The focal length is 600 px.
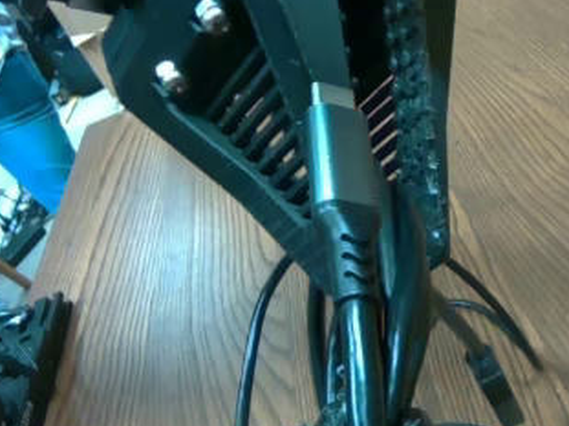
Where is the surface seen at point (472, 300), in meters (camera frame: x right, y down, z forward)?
(0.131, 0.061, 0.396)

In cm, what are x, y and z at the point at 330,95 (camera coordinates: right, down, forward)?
(0.9, -2.2, 11.1)

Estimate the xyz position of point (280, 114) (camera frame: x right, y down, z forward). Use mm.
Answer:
(0, -21, 128)

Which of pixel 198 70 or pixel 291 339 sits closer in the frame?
pixel 198 70

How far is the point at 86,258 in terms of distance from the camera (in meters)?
0.653

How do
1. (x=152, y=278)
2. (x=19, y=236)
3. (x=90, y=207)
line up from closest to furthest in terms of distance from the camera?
(x=152, y=278), (x=90, y=207), (x=19, y=236)

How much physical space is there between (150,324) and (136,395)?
71mm

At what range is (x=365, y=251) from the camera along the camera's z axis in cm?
10.3

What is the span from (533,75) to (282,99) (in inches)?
20.39

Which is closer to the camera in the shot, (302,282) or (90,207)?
(302,282)

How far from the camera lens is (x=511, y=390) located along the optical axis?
0.331 metres

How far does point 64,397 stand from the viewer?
507 millimetres

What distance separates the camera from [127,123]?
0.884 metres

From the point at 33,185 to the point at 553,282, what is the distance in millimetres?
1348

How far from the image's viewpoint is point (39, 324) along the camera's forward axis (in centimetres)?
56.1

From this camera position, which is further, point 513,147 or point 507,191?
point 513,147

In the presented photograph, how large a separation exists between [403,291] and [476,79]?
55.0cm

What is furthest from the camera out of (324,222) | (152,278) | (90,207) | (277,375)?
(90,207)

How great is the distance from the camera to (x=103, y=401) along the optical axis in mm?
485

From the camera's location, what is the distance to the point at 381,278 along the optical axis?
0.347ft

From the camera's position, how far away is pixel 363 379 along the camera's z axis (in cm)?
9.2

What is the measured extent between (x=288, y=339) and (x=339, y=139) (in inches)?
14.08

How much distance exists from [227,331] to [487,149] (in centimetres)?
27.2
